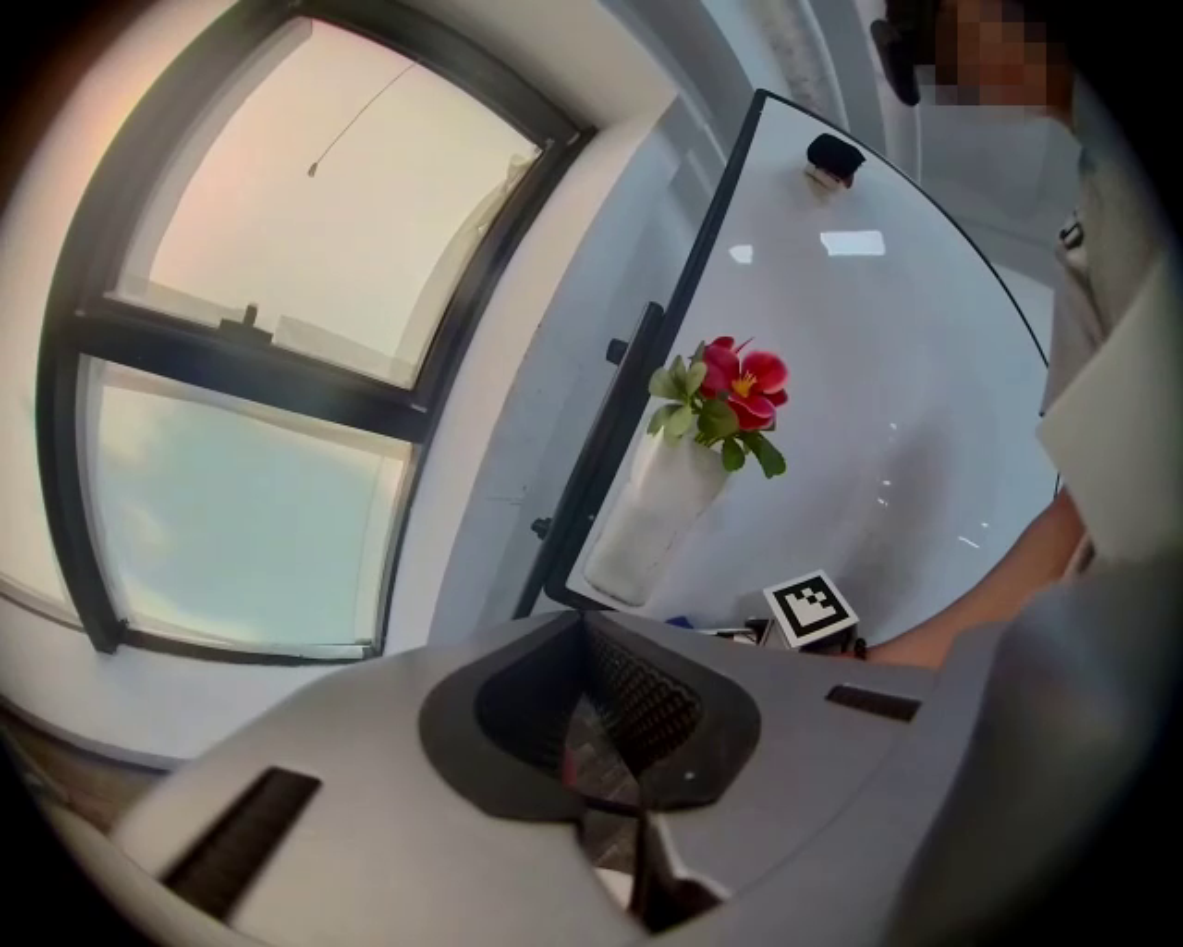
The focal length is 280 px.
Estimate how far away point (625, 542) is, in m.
0.219
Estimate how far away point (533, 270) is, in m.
0.418
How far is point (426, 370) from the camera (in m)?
0.515
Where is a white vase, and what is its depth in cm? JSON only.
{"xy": [675, 478], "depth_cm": 20.4}
